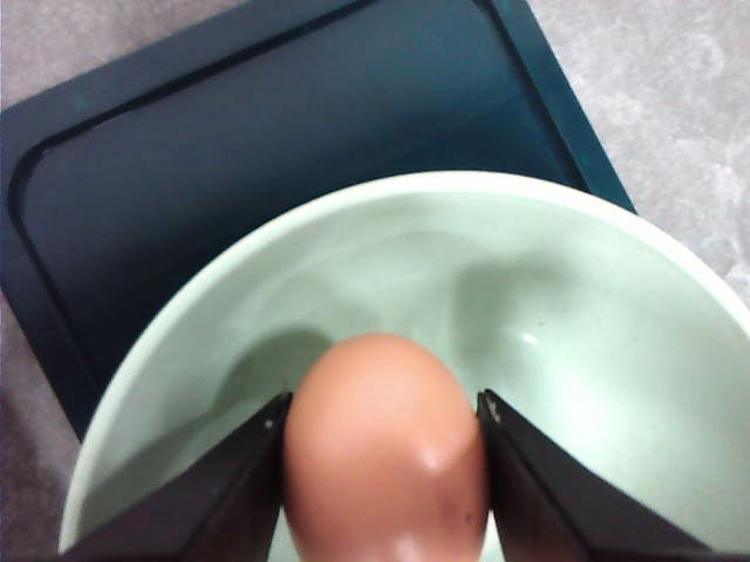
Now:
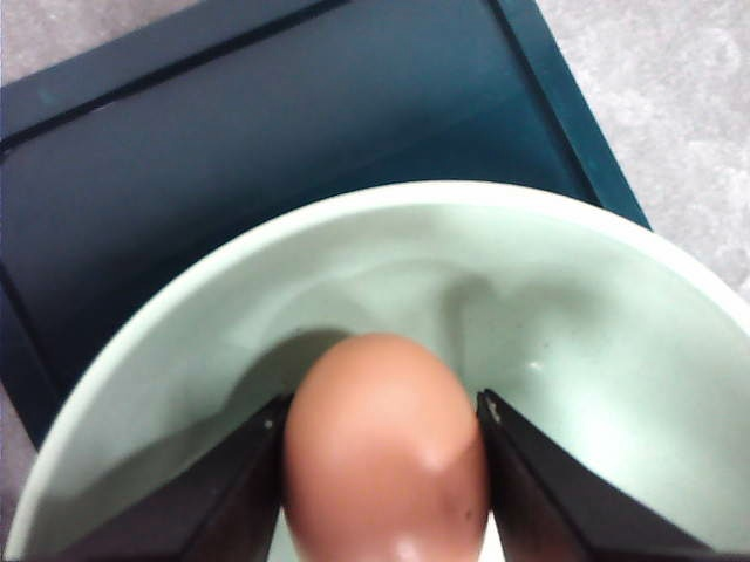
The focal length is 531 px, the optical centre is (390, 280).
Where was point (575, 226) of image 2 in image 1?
[566, 212]
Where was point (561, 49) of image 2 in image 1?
[556, 54]
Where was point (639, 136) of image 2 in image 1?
[629, 135]
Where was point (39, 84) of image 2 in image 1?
[72, 91]
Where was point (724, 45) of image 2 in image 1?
[709, 49]
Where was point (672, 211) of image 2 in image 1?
[660, 205]
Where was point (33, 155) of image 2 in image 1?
[67, 156]
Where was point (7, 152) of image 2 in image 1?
[45, 152]
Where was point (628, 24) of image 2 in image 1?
[618, 30]
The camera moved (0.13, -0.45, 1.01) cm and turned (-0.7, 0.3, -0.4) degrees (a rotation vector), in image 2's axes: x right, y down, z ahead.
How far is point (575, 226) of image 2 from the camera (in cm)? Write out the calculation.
Match in image 1: (566, 212)
Lens distortion: small
Corrected for the turn = (566, 212) rotated by (0.7, -0.3, 0.4) degrees = (564, 207)
Disparity in y = 207 - 226 = -19 px
Pixels from centre = 207 - 280 = -73 px
Depth = (focal length * move down - pixels from centre * move ahead) / disparity = (531 * (-0.45) - (-73) * 1.01) / (-19) = (-238.95 - (-73.73)) / (-19) = -165.22 / (-19) = 8.7 cm
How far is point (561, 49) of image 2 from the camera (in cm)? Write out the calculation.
Match in image 1: (556, 54)
Lens distortion: small
Corrected for the turn = (556, 54) rotated by (0.7, -0.3, 0.4) degrees = (555, 48)
Disparity in x = 555 - 561 = -6 px, too small to triangulate
Depth by eye ≈ 15.1 cm
